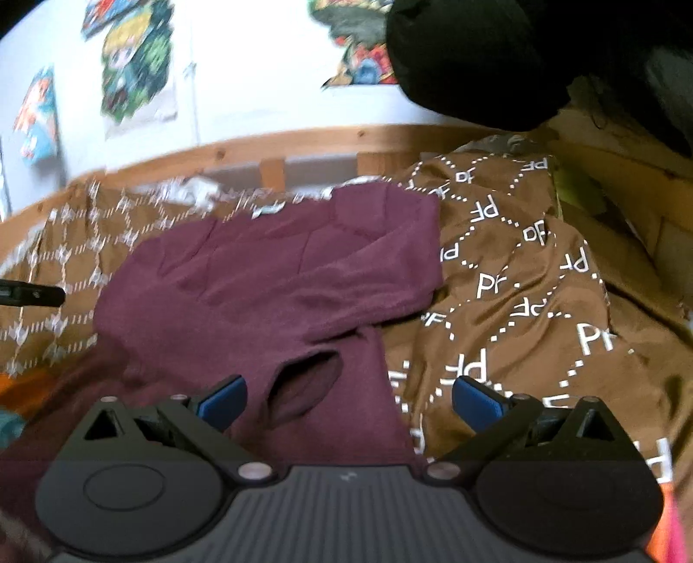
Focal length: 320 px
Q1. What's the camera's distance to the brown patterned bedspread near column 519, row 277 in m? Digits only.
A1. 0.234

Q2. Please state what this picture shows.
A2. A robotic gripper with two blue-tipped fingers is positioned before a maroon garment lying on a brown patterned cloth.

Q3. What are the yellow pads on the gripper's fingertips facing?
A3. The pads are blue, not yellow; they face each other.

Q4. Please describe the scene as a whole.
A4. A dark gripper with blue pads faces a maroon garment spread on a brown cloth with white lettering and dotted lines. A wooden frame runs behind the cloth, and colourful pictures hang on the white wall beyond it. A large, blurry black object occupies the upper right corner.

